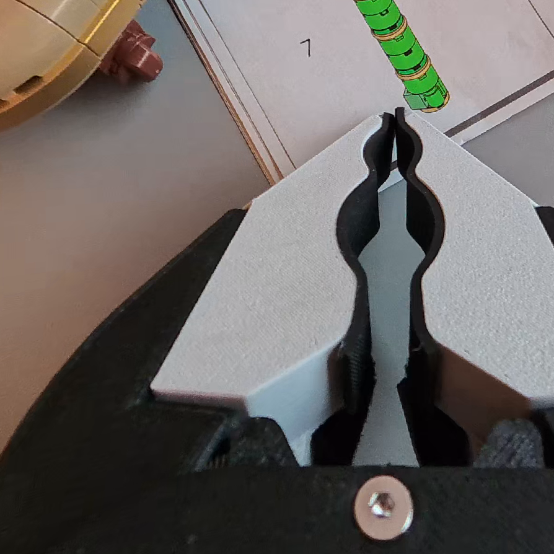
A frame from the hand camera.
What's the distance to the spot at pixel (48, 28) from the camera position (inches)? 4.0
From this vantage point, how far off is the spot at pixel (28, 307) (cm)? 15.7
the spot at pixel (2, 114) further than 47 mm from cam Yes
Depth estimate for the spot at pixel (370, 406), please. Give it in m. 0.150
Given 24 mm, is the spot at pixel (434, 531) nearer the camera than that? No
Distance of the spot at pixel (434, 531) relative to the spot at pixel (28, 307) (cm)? 13.1
